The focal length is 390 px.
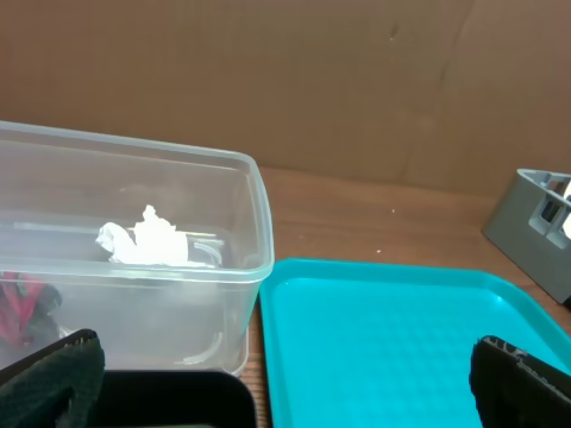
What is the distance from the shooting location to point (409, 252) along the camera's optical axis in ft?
1.58

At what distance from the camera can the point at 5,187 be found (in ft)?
1.15

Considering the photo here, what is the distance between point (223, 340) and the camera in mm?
261

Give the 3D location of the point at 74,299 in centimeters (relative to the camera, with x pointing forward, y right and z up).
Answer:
(21.4, -11.7, -4.7)

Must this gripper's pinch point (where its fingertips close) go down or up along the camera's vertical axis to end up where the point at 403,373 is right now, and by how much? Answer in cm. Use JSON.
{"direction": "down", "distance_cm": 9.5}

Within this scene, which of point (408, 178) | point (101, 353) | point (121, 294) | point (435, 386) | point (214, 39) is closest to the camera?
point (101, 353)

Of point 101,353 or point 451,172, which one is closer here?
point 101,353

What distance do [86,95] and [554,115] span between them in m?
0.74

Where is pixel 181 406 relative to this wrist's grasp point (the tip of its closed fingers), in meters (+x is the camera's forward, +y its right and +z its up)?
(0.140, -0.063, -0.084)

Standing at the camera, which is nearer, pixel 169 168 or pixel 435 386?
pixel 435 386

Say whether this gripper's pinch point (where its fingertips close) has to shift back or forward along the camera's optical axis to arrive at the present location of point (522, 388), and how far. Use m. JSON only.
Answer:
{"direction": "back", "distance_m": 0.020}

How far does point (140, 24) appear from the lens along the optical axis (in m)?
0.50

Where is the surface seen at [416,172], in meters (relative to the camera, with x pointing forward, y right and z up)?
(0.669, 0.229, 0.071)

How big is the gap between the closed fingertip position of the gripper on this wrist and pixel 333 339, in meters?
0.25

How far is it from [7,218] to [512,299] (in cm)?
52.5

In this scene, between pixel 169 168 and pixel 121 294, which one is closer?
pixel 121 294

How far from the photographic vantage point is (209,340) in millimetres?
259

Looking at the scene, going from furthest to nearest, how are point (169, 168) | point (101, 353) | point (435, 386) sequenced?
1. point (169, 168)
2. point (435, 386)
3. point (101, 353)

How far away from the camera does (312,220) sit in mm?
501

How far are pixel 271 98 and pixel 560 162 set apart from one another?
54.5cm

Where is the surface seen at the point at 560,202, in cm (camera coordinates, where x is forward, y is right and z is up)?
(46.5, 33.7, 1.4)

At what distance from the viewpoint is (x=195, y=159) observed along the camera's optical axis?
0.36 metres

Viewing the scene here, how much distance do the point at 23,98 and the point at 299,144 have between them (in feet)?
1.30

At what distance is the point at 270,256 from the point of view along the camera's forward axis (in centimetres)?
23.9

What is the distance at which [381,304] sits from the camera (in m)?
0.38

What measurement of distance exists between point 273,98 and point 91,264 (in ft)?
1.39

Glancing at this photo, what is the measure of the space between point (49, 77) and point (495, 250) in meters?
0.66
